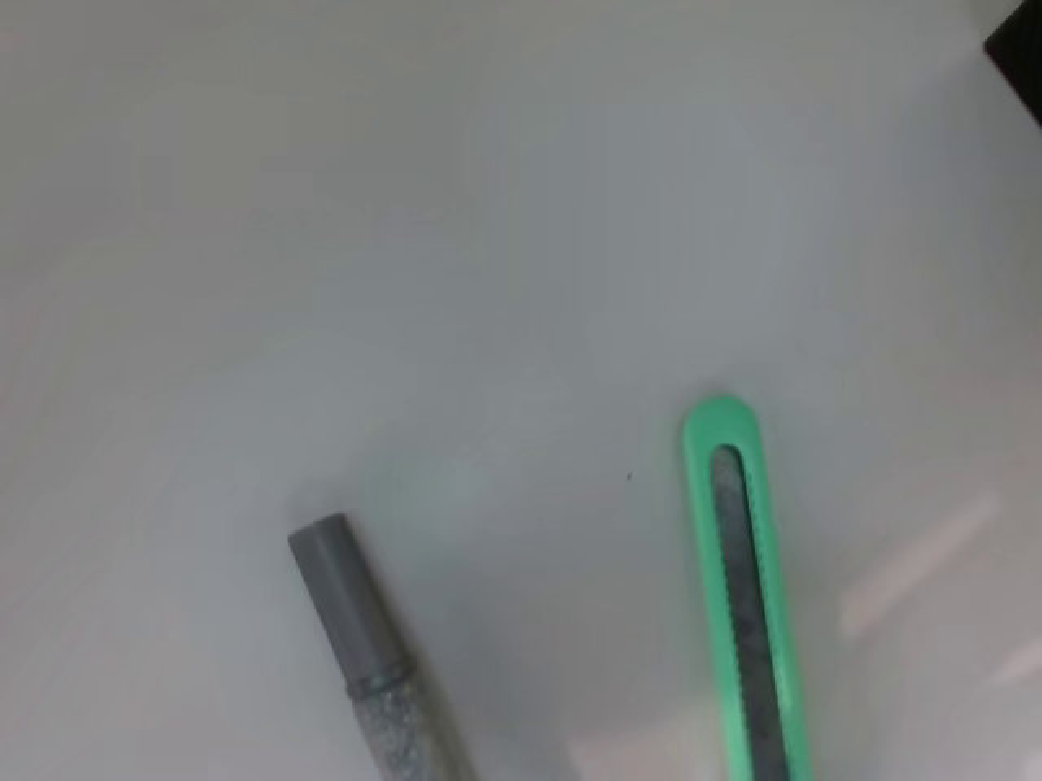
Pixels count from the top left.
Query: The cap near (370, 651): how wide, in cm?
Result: 1.2 centimetres
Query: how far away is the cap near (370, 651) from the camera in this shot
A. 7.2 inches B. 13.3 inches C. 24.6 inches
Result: A. 7.2 inches
